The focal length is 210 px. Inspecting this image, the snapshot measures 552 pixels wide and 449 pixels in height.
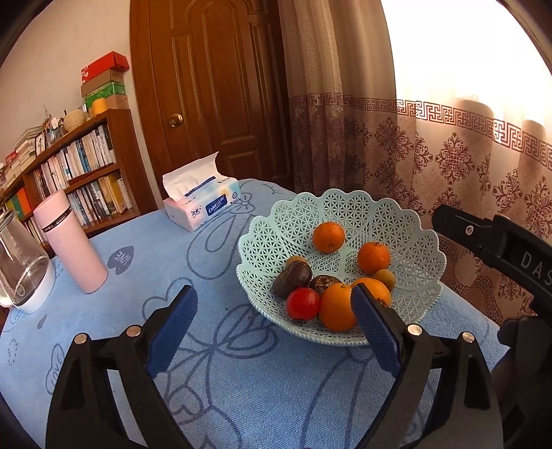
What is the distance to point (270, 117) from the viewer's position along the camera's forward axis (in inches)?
41.56

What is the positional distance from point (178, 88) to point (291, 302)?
1157 millimetres

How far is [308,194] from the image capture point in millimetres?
287

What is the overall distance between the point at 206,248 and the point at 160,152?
3.193 feet

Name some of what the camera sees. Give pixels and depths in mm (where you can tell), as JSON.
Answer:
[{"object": "pale green lattice basket", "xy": [407, 221], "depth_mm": 227}, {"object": "glass jug", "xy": [19, 263]}, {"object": "bookshelf", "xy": [69, 173]}, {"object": "tissue pack", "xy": [202, 204], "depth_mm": 348}, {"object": "wooden door", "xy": [214, 86], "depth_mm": 897}, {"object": "pink flask", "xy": [71, 247]}]

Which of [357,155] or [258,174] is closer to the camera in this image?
[357,155]

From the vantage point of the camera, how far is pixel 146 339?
0.206ft

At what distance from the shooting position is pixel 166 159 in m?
1.02

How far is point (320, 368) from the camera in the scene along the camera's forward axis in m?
0.15

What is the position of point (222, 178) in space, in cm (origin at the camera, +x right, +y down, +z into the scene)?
(-9.9, -9.5, 39.2)

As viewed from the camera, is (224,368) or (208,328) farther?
(208,328)

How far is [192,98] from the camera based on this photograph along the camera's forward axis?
897mm

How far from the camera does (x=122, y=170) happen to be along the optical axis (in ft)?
2.57

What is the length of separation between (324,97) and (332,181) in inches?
13.47

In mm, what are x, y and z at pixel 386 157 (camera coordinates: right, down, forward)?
(443, -278, 725)

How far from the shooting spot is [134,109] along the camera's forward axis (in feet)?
2.72

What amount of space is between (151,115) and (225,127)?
16.68 inches
